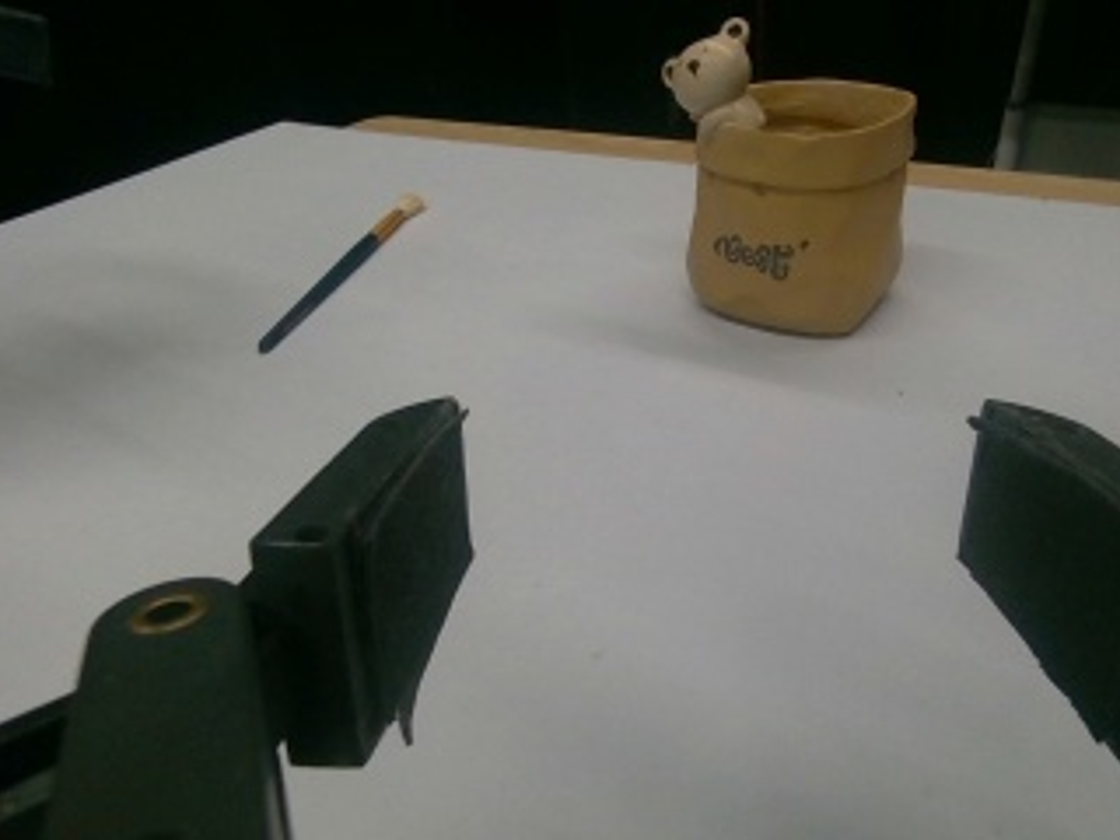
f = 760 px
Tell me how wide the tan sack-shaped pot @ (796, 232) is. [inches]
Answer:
2.9 in
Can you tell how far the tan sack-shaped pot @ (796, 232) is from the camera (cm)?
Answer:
26.4 cm
